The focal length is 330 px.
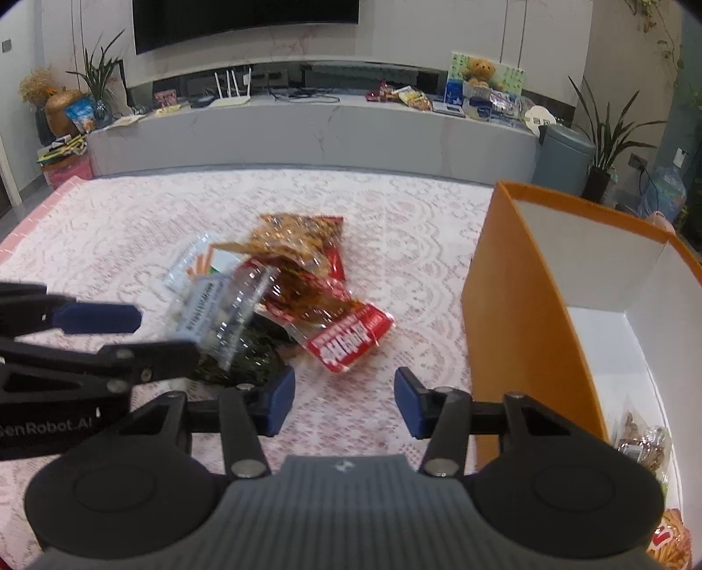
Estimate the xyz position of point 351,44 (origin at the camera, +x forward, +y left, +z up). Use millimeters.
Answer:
(1230, -23, 1201)

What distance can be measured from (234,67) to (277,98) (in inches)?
14.23

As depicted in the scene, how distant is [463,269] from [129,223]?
421mm

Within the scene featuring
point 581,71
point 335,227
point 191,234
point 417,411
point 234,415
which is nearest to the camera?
point 234,415

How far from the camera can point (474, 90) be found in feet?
3.957

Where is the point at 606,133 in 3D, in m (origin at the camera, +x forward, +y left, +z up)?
(1.125, -1.321, 0.838)

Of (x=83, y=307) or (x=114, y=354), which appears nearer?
(x=114, y=354)

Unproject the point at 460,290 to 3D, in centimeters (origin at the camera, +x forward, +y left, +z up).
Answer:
(29.2, -10.4, 0.6)

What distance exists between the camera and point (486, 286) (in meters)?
0.217

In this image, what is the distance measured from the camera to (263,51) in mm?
1269

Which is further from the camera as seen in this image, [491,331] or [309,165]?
[309,165]

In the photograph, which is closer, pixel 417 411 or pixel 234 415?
pixel 234 415

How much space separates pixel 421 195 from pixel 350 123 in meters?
1.075

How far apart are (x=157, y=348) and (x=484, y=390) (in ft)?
0.622

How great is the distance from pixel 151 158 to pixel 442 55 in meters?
1.590

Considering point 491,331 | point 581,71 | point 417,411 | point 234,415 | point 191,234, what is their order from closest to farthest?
point 234,415 < point 417,411 < point 491,331 < point 191,234 < point 581,71

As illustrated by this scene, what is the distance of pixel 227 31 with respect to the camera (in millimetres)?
1116

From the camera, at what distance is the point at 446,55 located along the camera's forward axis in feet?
3.956

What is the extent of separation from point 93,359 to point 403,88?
5.426 feet

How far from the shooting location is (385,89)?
52.89 inches

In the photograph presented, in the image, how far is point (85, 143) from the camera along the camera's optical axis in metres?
1.350

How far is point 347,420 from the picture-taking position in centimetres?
20.4

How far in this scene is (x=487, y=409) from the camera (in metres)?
0.089
